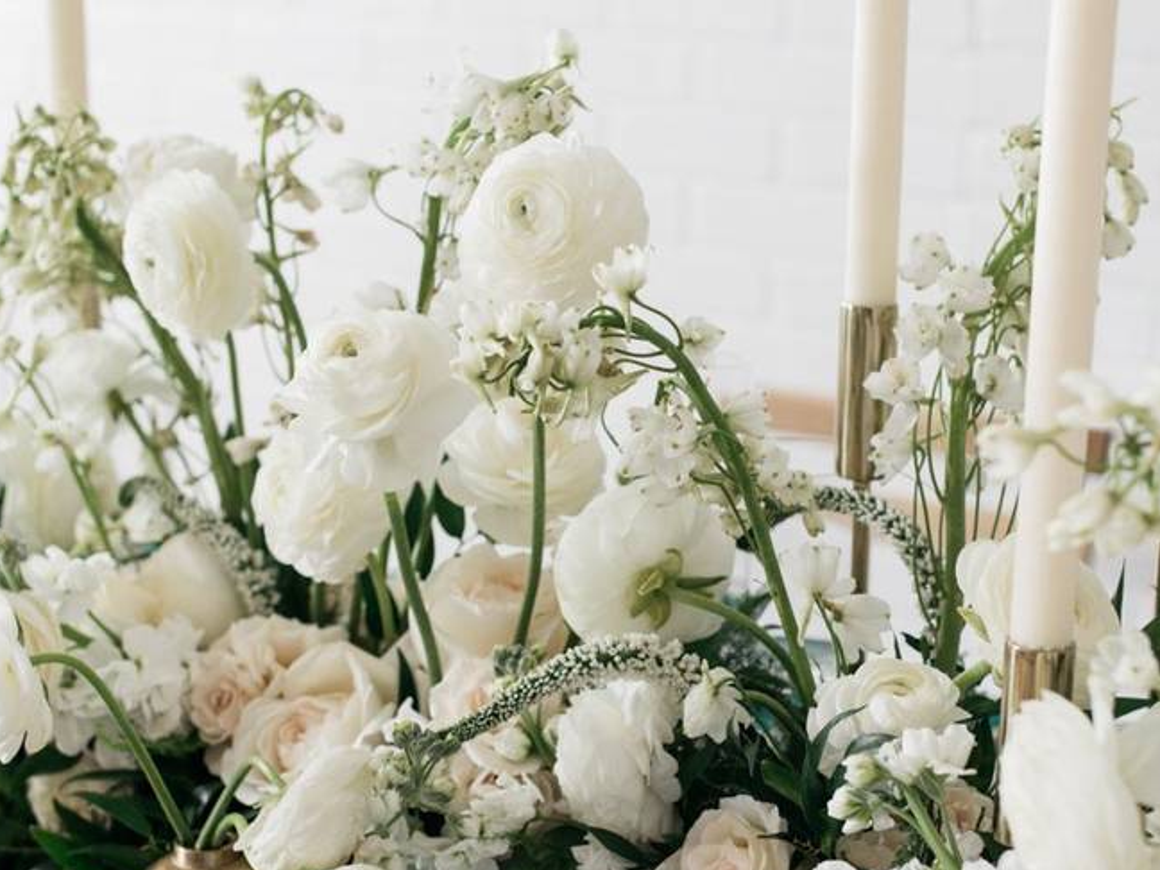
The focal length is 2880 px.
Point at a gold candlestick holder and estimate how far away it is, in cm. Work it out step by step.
Pixel: (861, 407)
Edges: (858, 589), (865, 307)
Span in pixels = sqrt((865 - 858)**2 + (589 - 307)**2) = 282 px
True span ~ 12.0 cm
Depth = focal length * true span / span in pixels = 2880 * 12.0 / 282 = 122.6 cm
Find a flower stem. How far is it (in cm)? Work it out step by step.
Pixel: (536, 534)
Edges: (523, 645), (541, 414)
Span in pixels = sqrt((541 - 523)**2 + (645 - 414)**2) = 232 px
True span ~ 9.8 cm
Depth = focal length * true span / span in pixels = 2880 * 9.8 / 232 = 121.7 cm
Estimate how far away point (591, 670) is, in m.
1.106
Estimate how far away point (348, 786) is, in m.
1.147
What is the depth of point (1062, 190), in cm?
100.9
